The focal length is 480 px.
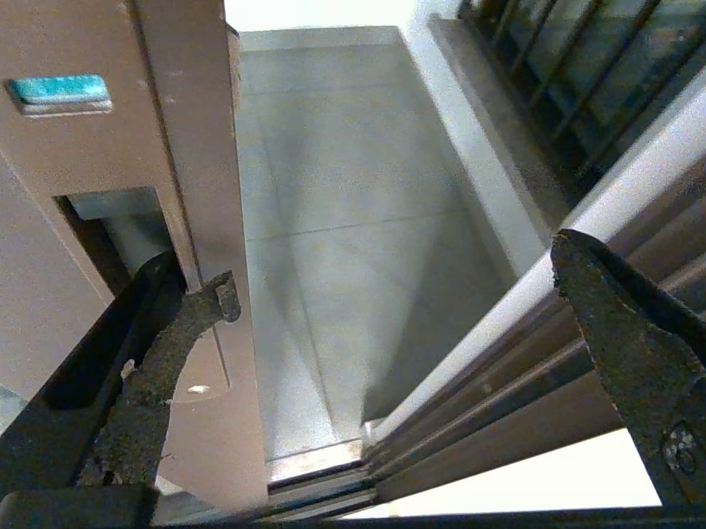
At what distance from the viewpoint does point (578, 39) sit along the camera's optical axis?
3.797 feet

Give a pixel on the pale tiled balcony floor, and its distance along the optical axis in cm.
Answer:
[346, 220], 141.0 cm

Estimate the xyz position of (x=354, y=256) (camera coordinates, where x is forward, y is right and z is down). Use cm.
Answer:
(136.1, 0.0, -2.4)

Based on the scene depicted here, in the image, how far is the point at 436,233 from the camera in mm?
1434

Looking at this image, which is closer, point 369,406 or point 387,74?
point 369,406

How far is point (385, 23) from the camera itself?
5.951 ft

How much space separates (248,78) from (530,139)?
94.4 cm

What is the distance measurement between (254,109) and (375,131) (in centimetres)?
40.8

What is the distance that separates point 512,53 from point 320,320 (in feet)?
2.98

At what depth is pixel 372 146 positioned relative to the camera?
1.55m

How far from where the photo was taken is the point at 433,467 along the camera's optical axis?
756mm

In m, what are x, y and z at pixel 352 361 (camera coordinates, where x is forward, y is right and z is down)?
(1.225, -0.005, 0.254)

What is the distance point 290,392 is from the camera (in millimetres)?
1166

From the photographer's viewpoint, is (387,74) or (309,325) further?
(387,74)

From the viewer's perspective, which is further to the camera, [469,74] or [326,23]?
[326,23]

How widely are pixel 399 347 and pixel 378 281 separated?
20.0 centimetres

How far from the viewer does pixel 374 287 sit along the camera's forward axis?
1328mm

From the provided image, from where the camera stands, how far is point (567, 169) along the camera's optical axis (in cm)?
113.0
